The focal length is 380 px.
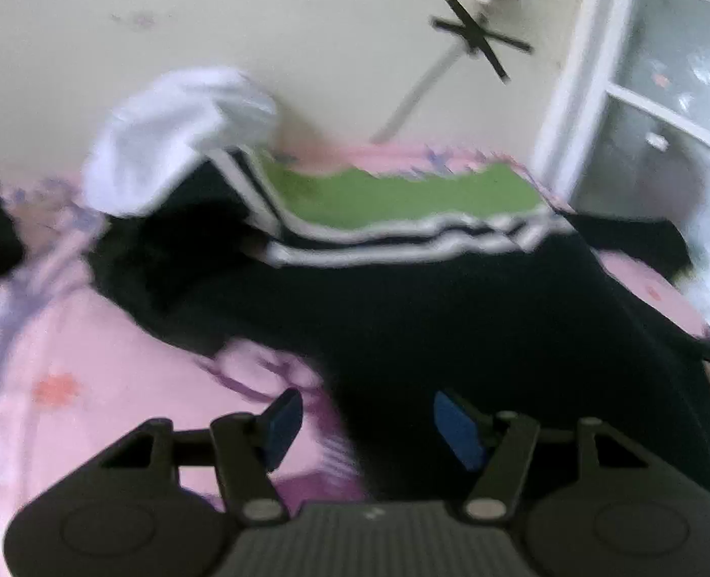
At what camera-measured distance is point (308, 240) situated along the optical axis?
304mm

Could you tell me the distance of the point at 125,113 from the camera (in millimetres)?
283

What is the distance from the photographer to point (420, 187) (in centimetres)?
45.0

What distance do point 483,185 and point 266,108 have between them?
0.287m

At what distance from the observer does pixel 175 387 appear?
181 millimetres

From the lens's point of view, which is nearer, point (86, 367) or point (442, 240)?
point (86, 367)

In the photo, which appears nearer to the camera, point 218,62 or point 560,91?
point 218,62

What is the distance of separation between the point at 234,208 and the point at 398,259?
13.5cm

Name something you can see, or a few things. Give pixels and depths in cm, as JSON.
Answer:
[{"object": "pink bed", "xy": [61, 366], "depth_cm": 17.1}, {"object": "black-green garment", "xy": [415, 290], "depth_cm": 26.9}]

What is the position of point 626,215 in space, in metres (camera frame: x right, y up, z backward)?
(0.514, 0.148, -0.571)

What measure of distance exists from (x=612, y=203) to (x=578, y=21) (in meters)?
0.397

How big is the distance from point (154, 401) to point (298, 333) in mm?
96

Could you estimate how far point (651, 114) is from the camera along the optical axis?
1.531ft

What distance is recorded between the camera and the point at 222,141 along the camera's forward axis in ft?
1.105

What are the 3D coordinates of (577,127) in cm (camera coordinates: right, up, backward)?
(44.4, 33.2, -61.2)

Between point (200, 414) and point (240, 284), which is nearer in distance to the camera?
point (200, 414)

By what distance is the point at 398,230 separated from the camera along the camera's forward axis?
0.347m

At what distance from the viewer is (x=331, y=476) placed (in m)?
0.157
